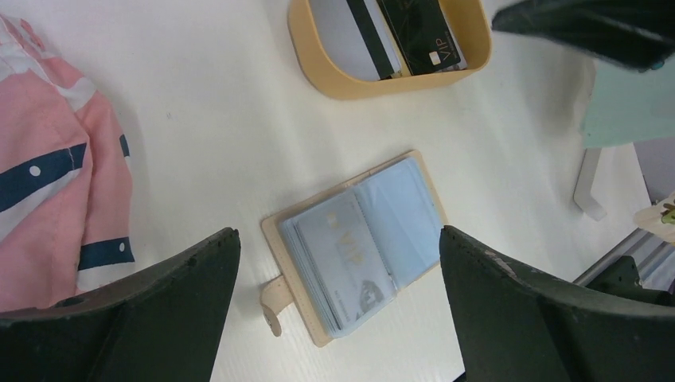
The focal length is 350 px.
> how far is the black VIP card off the gripper centerline, left or right? Use a full sentence.
The arm's lateral step to align the jaws with the black VIP card is 6.6 centimeters right.
> Find the left/right offset of the card holder at (380,189) relative to the tips of the gripper. Use a full sentence.
I need to move sideways to line up with the card holder at (380,189), and the move is 3.4 centimeters right.
> I need the approach-axis distance from the fingertips to the card holder at (380,189). Use a full sentence.
Along the tool axis, the card holder at (380,189) sits beyond the tool tip by 10.4 centimeters.
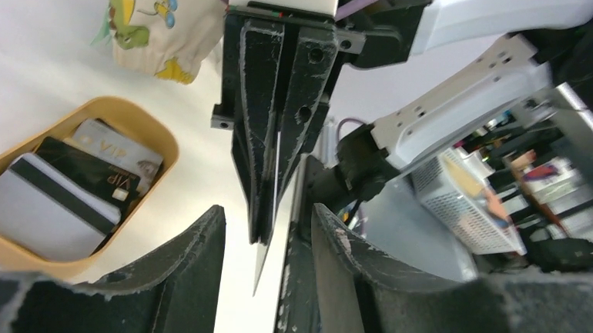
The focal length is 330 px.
> how far is the dark card at (104,180) off the gripper centerline, left or right? Use a full sentence.
The arm's lateral step to align the jaws with the dark card at (104,180) is 14.4 centimeters left.
> Find the left/right offset of the tan oval tray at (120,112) relative to the tips of the gripper. Use a full sentence.
I need to move sideways to line up with the tan oval tray, and the move is 15.9 centimeters left.
> I need the approach-axis distance from the fingertips to the tan oval tray. Use a full sentence.
Along the tool axis, the tan oval tray sits beyond the tool tip by 19.1 centimeters.
